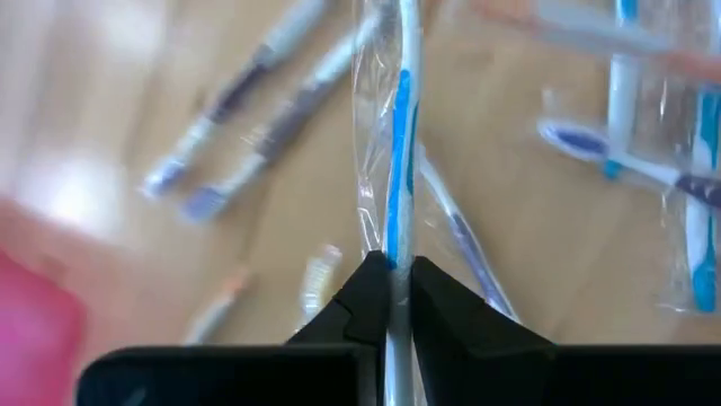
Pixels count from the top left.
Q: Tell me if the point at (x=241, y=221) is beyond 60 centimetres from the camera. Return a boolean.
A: false
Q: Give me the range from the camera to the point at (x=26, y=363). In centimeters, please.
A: 24.6 centimetres
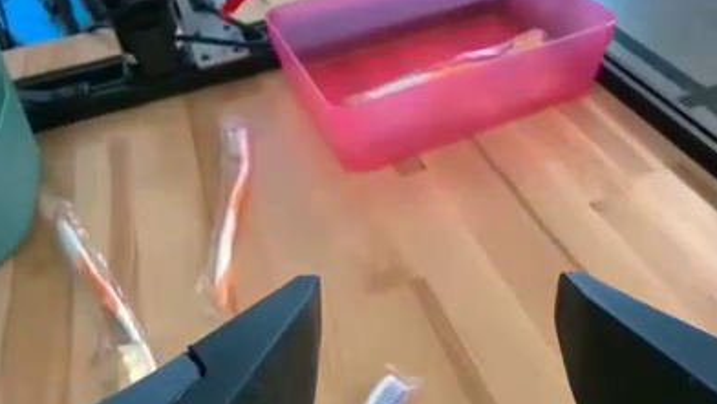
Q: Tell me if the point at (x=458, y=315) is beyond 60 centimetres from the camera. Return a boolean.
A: false
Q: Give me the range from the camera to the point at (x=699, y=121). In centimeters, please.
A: 43.7 centimetres
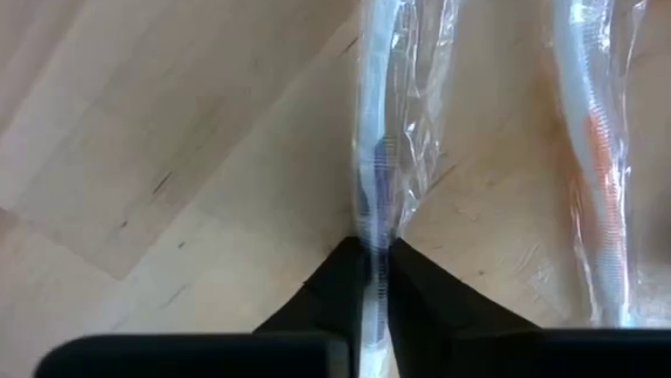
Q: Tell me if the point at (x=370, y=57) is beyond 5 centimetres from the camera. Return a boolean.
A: true
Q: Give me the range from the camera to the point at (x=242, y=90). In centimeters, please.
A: 8.9 centimetres
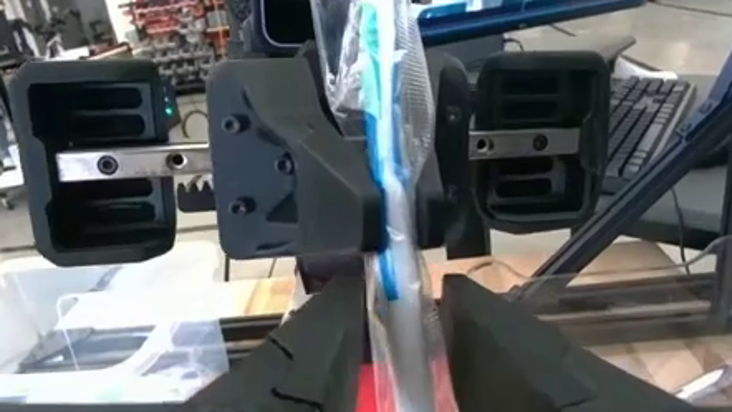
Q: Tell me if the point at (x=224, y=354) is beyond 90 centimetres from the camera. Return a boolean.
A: false
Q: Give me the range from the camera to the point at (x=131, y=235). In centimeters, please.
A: 17.6 centimetres
